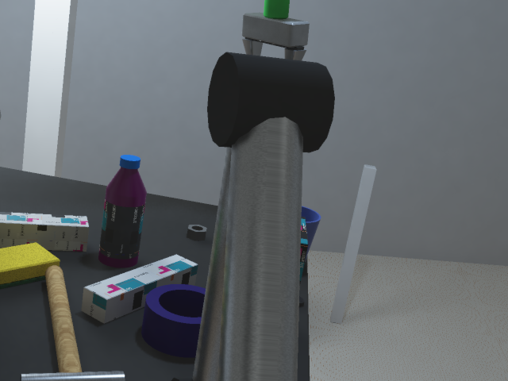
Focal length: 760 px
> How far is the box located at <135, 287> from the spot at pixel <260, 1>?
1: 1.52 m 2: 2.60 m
2
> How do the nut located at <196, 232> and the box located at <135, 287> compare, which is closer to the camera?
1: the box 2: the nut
1
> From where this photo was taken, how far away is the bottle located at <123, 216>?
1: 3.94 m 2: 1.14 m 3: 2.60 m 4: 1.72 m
2
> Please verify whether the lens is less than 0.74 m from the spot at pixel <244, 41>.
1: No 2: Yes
1
